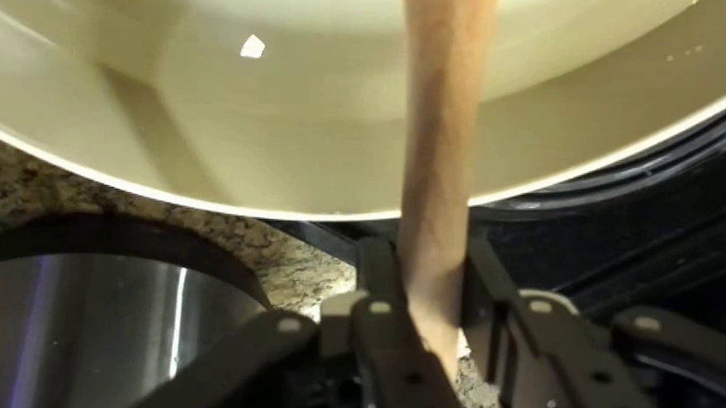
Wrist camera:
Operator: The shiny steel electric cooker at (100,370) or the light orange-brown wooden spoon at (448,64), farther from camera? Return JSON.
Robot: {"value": "shiny steel electric cooker"}
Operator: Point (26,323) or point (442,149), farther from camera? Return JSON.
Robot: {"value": "point (26,323)"}
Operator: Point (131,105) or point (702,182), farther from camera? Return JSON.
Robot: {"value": "point (702,182)"}
